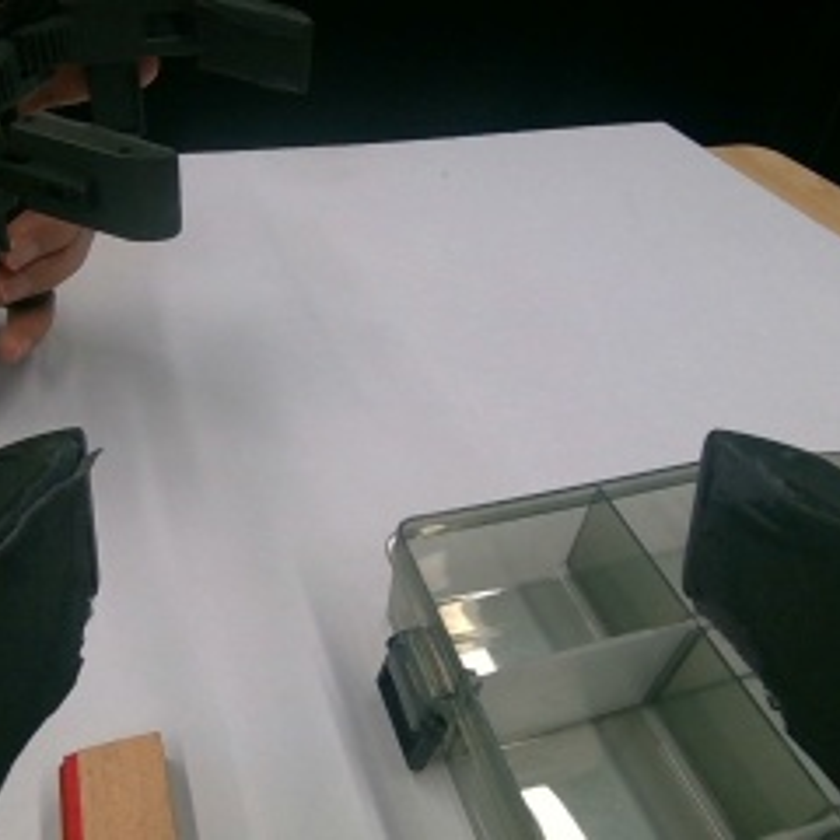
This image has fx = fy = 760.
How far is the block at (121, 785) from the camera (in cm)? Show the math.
Physical size ≈ 2.6 cm
Endpoints: (61, 785), (173, 785)
Size in the image = 173 - 61 = 112 px
Depth = focal length * physical size / size in the image = 760 * 2.6 / 112 = 17.6 cm
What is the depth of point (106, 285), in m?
0.36
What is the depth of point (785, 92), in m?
1.15
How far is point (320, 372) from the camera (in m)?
0.32
